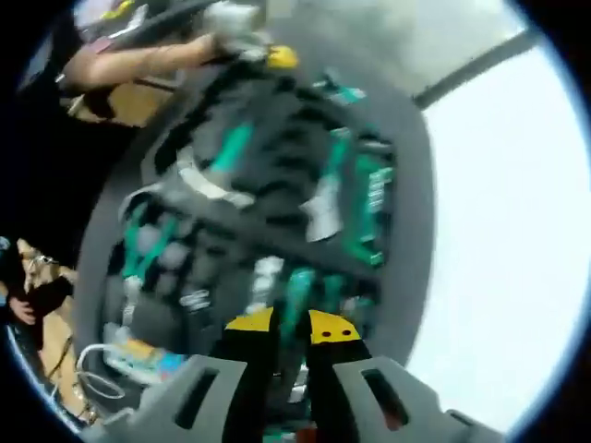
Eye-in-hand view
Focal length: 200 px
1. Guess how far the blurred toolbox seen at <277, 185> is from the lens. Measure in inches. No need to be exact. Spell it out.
ten inches
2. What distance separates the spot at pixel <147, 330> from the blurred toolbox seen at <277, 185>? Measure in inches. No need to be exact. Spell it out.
ten inches
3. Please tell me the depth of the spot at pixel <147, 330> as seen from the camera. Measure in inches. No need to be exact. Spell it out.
six inches
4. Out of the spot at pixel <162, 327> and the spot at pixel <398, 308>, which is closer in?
the spot at pixel <162, 327>
